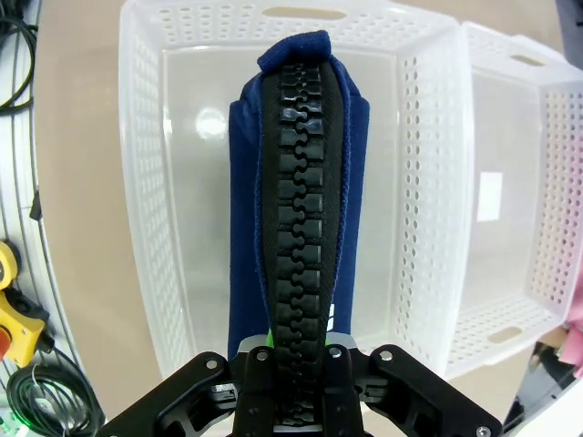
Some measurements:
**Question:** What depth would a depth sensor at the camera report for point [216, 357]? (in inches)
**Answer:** 4.1 inches.

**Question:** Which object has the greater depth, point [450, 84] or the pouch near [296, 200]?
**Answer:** My answer is point [450, 84].

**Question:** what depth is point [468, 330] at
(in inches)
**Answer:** About 11.9 inches.

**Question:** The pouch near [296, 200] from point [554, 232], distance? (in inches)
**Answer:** That's roughly 14.9 inches.

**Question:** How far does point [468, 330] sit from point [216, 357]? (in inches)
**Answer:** I'd say 11.6 inches.

